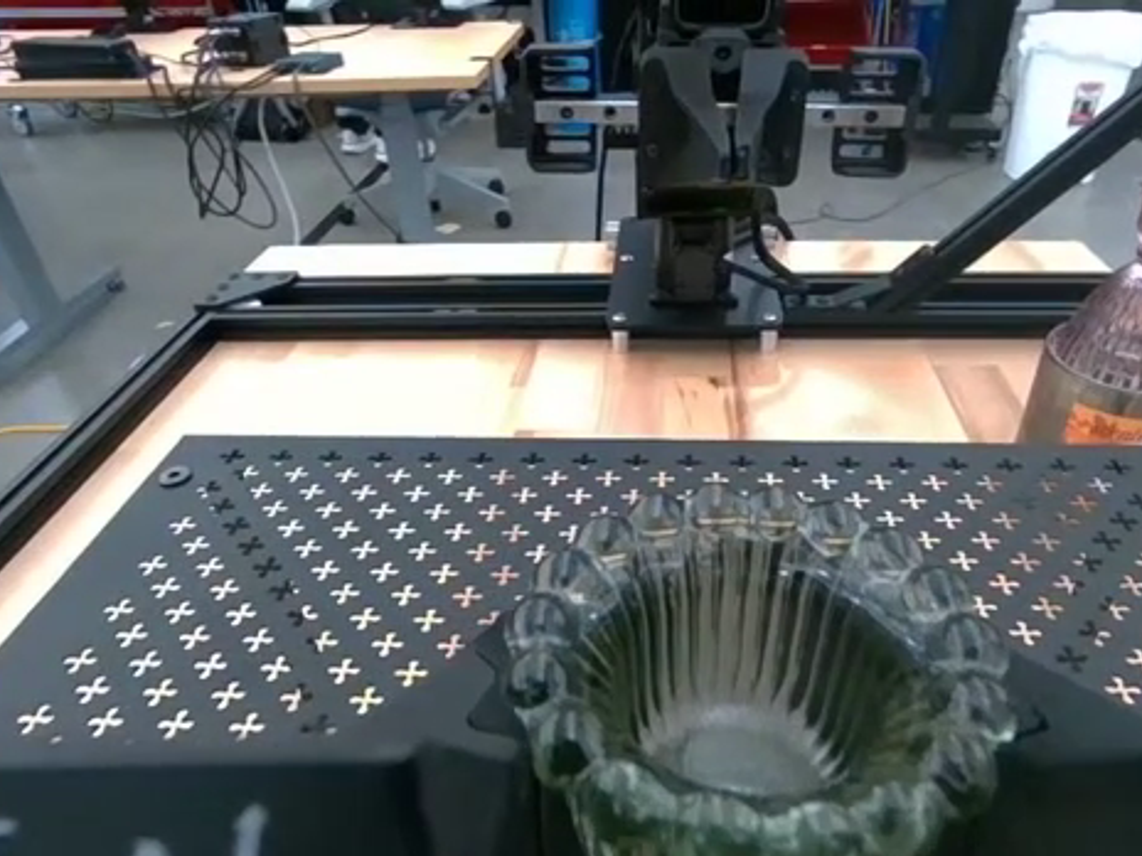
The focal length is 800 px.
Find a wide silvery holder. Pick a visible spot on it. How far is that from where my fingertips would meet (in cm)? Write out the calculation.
Where the fingertips would meet: at (713, 590), depth ≈ 11.0 cm
Wide silvery holder: at (806, 653), depth ≈ 8.3 cm
Ahead = object depth - fingertip depth = 8.3 - 11.0 = -2.7 cm
Right of the fingertips ≈ 0.7 cm
Down from the fingertips ≈ 0.2 cm
Straight-line distance = √(ahead² + right² + down²) = √((-2.7)² + 0.7² + 0.2²) = 2.8 cm
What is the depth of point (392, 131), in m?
2.159
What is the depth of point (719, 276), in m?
0.565
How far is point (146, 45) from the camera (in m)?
1.884
